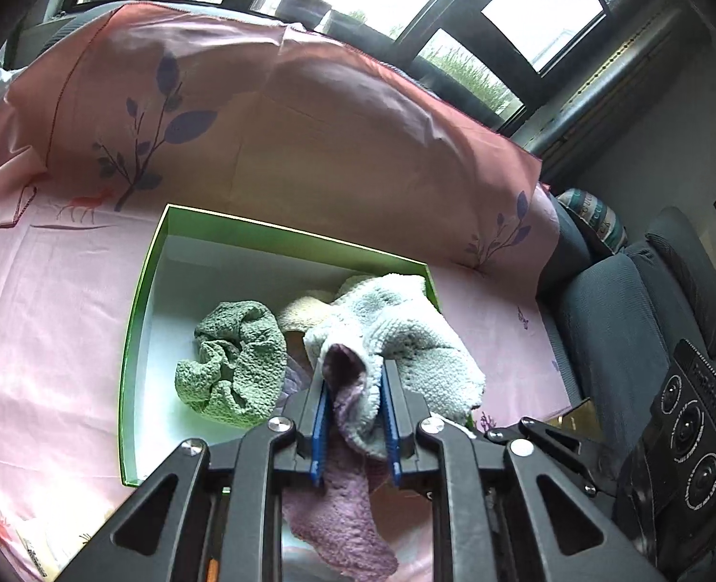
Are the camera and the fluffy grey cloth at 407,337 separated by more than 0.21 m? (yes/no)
no

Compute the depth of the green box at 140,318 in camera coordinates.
around 0.156 m

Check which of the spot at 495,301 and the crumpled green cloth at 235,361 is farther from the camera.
the spot at 495,301

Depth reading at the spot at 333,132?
around 0.323 m

